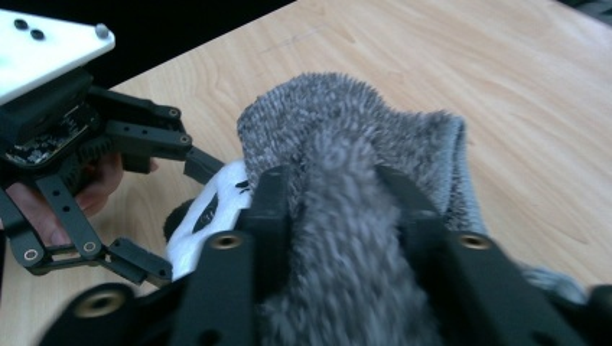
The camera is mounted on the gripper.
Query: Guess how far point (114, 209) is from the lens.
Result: approximately 0.291 m
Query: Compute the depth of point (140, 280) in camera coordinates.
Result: approximately 0.161 m
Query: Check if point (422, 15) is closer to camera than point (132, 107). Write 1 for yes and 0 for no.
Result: 0
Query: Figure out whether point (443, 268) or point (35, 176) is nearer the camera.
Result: point (443, 268)
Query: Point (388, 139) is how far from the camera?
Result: approximately 0.129 m
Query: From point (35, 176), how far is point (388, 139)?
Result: approximately 0.171 m
